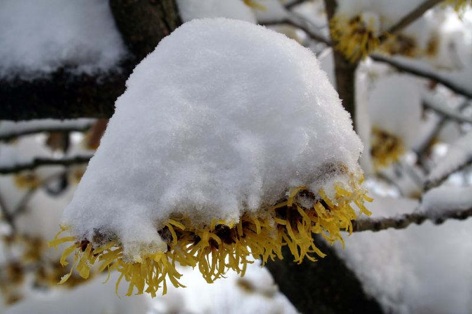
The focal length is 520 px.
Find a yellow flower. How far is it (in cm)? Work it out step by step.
Pixel: (228, 240)
Endpoints: (62, 278), (367, 210)
Apparent span = √((367 − 62)² + (278 − 210)²) = 312 px
Physical span ≈ 10.2 cm
Distance from the camera = focal length × physical span / apparent span = 520 × 10.2 / 312 = 17.0 cm
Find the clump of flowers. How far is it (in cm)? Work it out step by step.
Pixel: (216, 162)
Endpoints: (61, 261), (332, 86)
Apparent span = √((332 − 61)² + (261 − 86)²) = 323 px
Physical span ≈ 10.2 cm
Distance from the camera = focal length × physical span / apparent span = 520 × 10.2 / 323 = 16.4 cm
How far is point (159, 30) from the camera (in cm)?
25.6
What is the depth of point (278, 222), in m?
0.168
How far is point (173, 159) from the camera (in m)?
0.163
